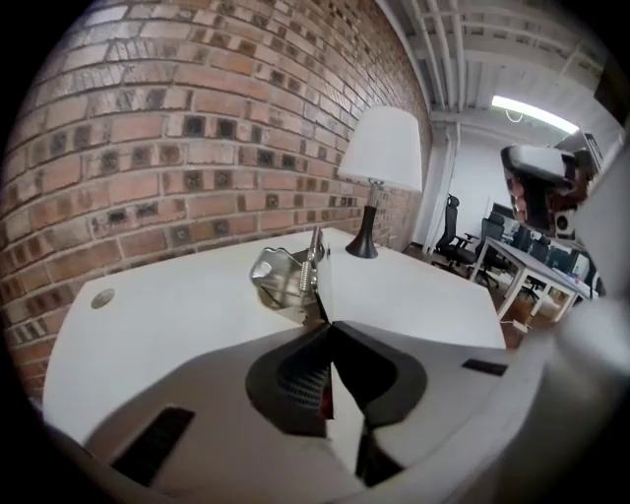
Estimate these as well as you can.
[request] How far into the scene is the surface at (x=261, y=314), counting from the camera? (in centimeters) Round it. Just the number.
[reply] 18
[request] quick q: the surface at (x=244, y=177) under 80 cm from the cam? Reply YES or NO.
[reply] YES
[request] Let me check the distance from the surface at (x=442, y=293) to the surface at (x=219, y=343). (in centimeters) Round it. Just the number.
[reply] 41
